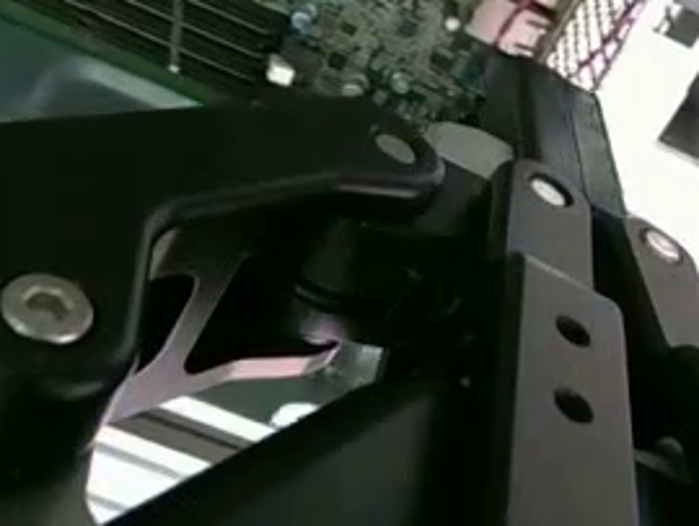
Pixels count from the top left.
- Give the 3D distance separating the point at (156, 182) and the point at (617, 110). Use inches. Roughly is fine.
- Roughly 5 inches.
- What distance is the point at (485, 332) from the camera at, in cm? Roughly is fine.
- About 9 centimeters from the camera.
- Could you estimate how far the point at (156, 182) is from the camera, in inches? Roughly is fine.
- 4 inches.
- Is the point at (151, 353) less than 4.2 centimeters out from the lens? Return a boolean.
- False
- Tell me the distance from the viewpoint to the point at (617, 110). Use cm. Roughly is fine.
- Roughly 21 centimeters from the viewpoint.
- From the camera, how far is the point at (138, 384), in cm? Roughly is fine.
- The point at (138, 384) sits about 10 centimeters away.
